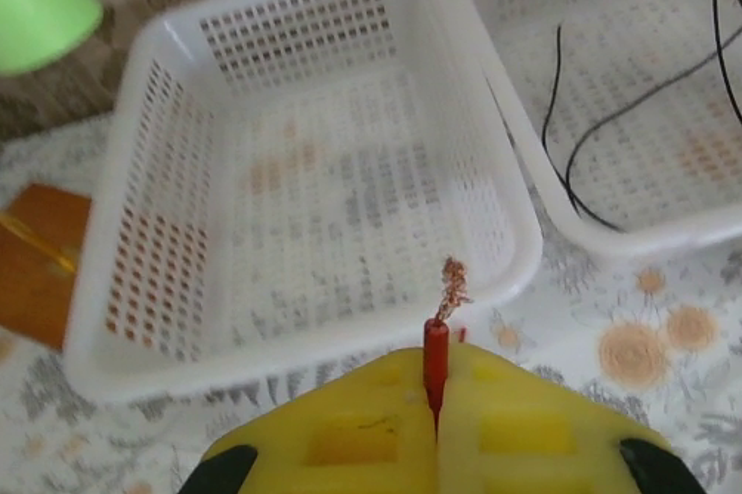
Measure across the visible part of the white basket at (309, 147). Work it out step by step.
True size: about 26.5 cm
Edges: (89, 224), (498, 118)
Apparent size = sqrt((498 - 89)^2 + (224 - 118)^2) = 423 px
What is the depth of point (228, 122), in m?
0.546
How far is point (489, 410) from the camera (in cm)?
7.2
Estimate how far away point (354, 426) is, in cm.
7.3
